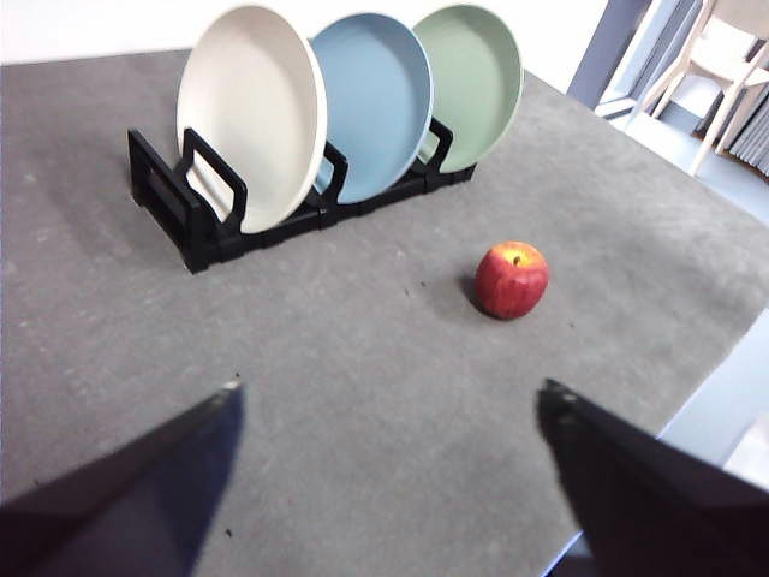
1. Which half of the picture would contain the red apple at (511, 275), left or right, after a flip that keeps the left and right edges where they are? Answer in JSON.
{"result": "right"}
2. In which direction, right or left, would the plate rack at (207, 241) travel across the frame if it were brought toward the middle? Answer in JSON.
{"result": "right"}
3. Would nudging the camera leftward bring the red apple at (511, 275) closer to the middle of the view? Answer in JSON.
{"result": "no"}
